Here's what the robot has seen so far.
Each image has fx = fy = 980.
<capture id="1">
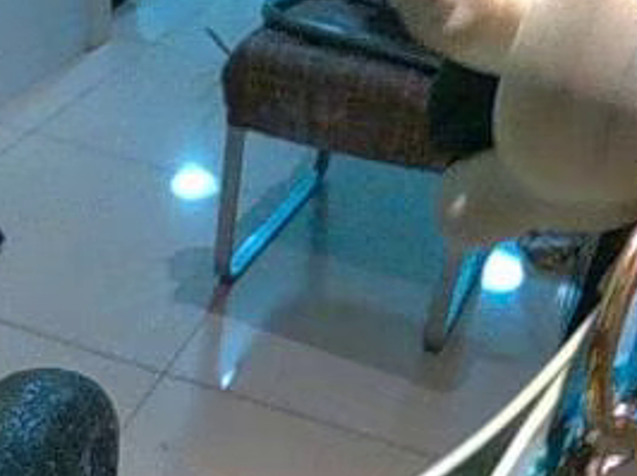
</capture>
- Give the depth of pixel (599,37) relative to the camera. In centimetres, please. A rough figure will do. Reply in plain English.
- 11 centimetres.
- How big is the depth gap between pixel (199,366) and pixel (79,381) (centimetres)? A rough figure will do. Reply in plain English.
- 121 centimetres farther.
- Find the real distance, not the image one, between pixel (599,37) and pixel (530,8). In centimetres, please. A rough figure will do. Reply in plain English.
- approx 1 centimetre
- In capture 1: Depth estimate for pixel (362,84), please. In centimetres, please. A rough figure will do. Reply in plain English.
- Looks like 117 centimetres.
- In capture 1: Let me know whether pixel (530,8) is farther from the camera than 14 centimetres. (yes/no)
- no
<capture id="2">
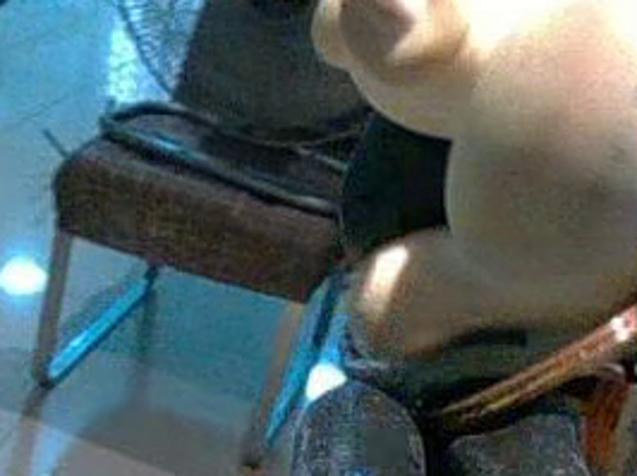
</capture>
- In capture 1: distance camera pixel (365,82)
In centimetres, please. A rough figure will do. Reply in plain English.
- Maybe 117 centimetres.
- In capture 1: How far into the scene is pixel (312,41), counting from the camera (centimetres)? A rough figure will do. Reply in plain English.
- The depth is 123 centimetres.
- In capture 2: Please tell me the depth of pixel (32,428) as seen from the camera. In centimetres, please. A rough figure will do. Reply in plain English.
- Approximately 123 centimetres.
